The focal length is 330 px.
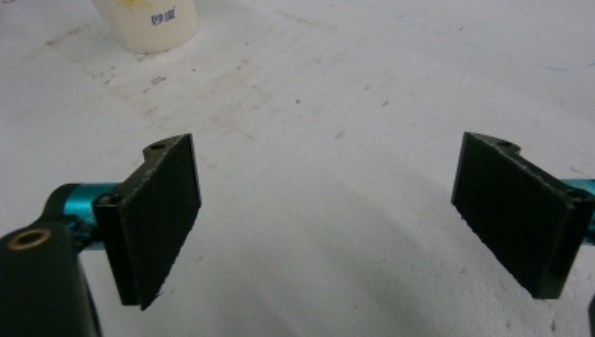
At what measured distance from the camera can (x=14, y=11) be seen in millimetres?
253

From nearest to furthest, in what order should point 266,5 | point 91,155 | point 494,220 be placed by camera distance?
point 494,220
point 91,155
point 266,5

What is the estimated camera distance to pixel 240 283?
117 millimetres

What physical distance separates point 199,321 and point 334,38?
17.2 centimetres

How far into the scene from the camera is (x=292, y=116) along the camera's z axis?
16.5cm

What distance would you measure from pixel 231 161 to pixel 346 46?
0.345 feet

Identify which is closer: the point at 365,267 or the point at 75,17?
the point at 365,267

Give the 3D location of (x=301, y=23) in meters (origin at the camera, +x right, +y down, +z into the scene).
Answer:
(0.002, -0.096, 0.218)

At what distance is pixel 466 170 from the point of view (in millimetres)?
99

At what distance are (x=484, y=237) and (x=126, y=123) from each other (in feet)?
0.543

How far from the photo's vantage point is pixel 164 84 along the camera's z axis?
187 millimetres

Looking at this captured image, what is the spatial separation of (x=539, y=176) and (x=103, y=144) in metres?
0.173

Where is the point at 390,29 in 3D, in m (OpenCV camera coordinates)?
(0.059, -0.088, 0.208)

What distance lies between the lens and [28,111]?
0.179m

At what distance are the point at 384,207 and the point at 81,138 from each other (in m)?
0.149

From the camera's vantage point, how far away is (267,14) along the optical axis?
228mm

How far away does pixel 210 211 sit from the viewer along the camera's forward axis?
0.135 m

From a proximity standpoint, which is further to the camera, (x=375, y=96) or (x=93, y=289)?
(x=375, y=96)

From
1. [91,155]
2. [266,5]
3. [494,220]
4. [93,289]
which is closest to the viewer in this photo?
[494,220]

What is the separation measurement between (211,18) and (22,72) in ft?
0.398

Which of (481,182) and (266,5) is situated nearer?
(481,182)

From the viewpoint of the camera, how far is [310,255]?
4.79 inches

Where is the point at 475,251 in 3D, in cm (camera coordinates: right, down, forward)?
(6.5, 3.0, 11.8)
